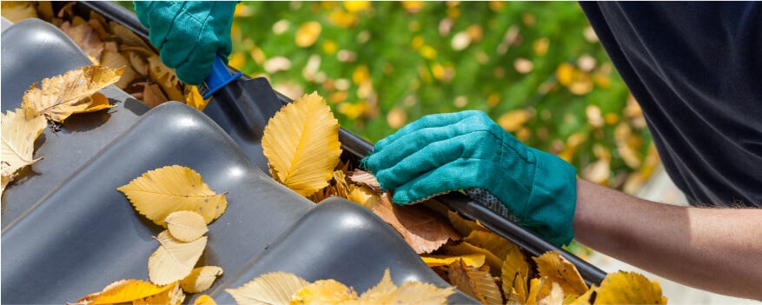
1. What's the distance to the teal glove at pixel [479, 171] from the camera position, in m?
0.990 m.
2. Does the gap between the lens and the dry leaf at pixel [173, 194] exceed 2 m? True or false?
False.
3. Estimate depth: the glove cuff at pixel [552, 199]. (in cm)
Close to 103.1 cm.
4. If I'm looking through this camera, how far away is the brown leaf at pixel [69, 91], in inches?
39.8 in, roughly.
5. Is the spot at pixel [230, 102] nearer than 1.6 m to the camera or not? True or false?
True.
